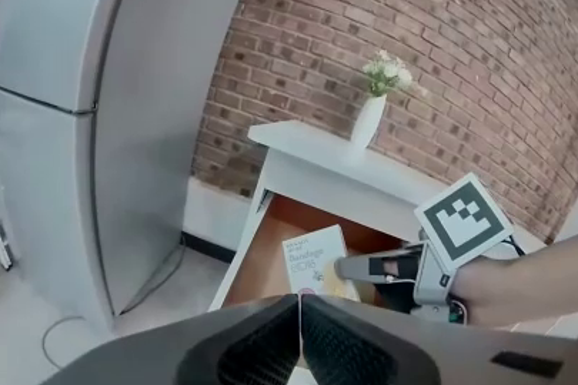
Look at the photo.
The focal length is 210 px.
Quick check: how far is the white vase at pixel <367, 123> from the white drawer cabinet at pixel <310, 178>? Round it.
Around 50 cm.

